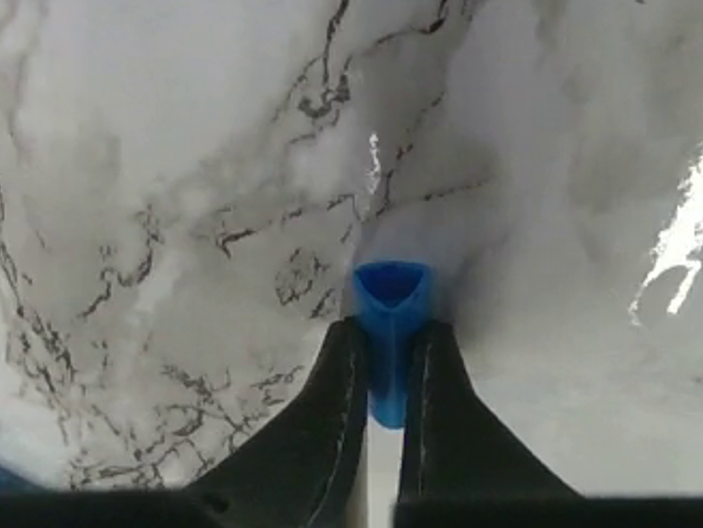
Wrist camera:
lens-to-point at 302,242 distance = 6 inches
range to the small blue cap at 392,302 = 5 inches
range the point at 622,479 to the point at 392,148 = 3 inches
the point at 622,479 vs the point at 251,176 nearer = The point at 251,176
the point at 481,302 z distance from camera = 6 inches
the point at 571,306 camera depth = 6 inches
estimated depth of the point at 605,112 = 5 inches
